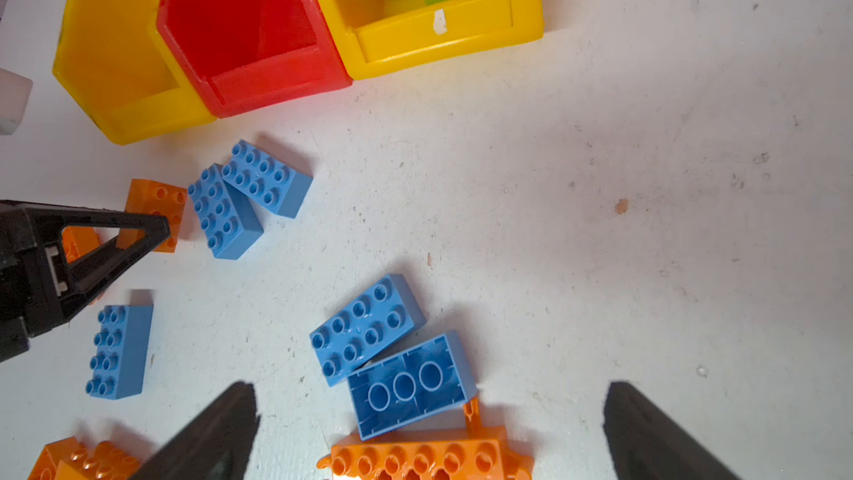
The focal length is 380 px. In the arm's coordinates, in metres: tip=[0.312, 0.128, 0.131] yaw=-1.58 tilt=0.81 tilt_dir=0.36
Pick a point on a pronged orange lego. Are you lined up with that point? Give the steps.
Pronged orange lego: at (420, 479)
Where the gripper would land if it went straight down: (511, 353)
Error right in the image: about -0.045 m
Error up in the image: about -0.055 m
Image right, in the arm's axes = (cos(yaw), sin(yaw)) = (cos(-1.58), sin(-1.58)) = (-0.009, -1.000)
Image up, in the arm's axes = (-sin(yaw), cos(yaw)) = (1.000, -0.009)
Move = error right * image right + error up * image up = -0.045 * (-0.009, -1.000) + (-0.055) * (1.000, -0.009) = (-0.055, 0.045) m
New position = tip + move = (0.312, 0.128) + (-0.055, 0.045) = (0.257, 0.173) m
Length of the move = sqrt((-0.055)^2 + 0.045^2) = 0.071 m
Lined up (within 0.02 m)? 0.071 >= 0.02, so no
